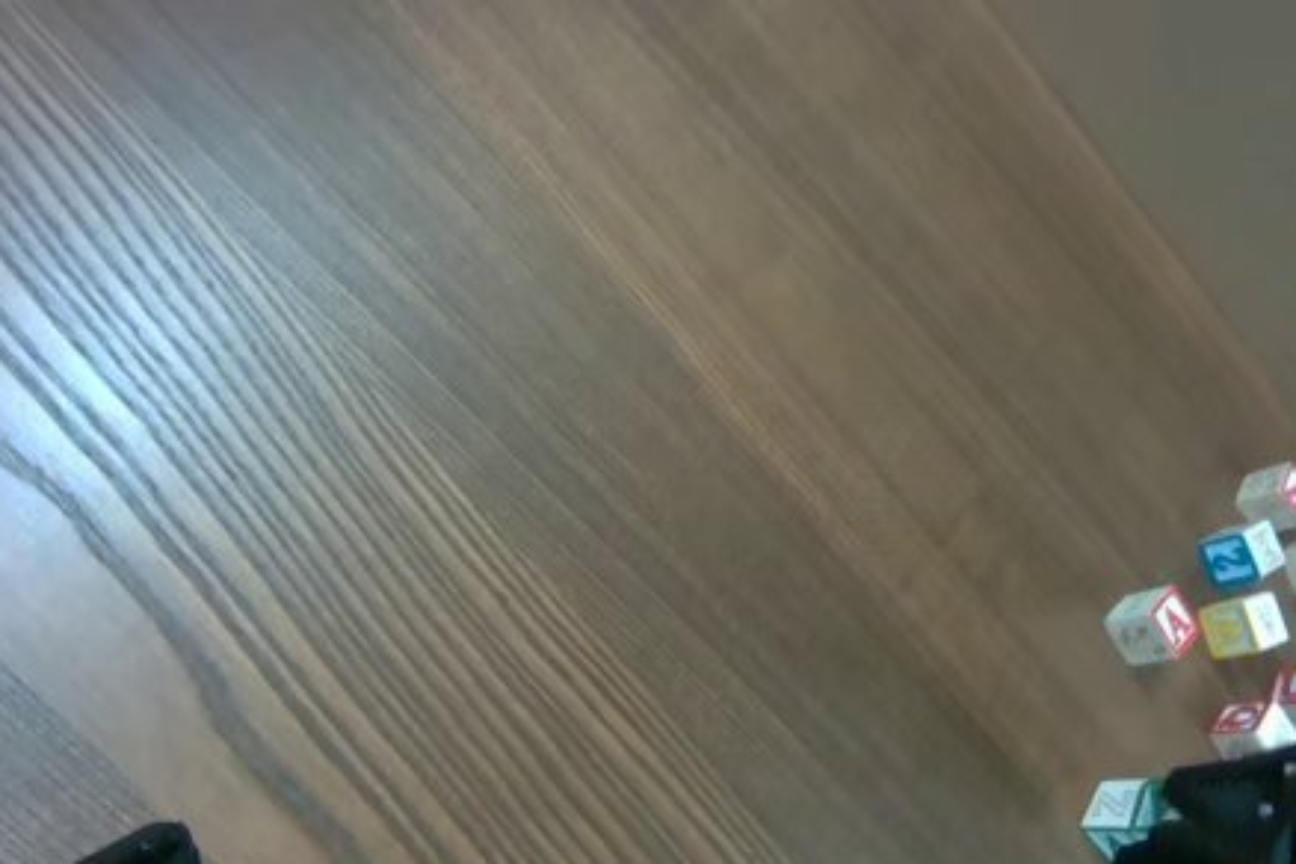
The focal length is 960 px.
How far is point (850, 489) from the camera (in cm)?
46.3
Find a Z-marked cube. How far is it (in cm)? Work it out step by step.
Pixel: (1152, 625)
Edge pixels: (1113, 636), (1194, 616)
Size in the image = √((1194 − 1113)² + (636 − 616)²) = 83 px
Real size ≈ 4.2 cm
Distance from the camera = focal length × real size ÷ size in the image = 960 × 4.2 ÷ 83 = 48.6 cm
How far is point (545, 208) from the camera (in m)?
0.425
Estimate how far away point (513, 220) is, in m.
0.415
